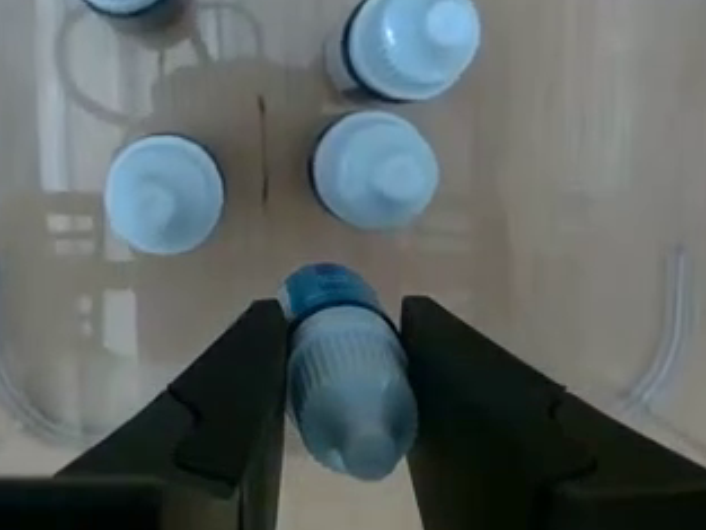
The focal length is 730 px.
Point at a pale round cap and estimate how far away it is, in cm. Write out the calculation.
Position in the image: (375, 163)
Endpoints: (332, 213), (417, 128)
Span in pixels = sqrt((417 - 332)**2 + (213 - 128)**2) = 120 px
True span ~ 1.9 cm
Depth = focal length * true span / span in pixels = 730 * 1.9 / 120 = 11.6 cm
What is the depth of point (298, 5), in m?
0.142
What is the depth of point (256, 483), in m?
0.061
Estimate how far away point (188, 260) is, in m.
0.144
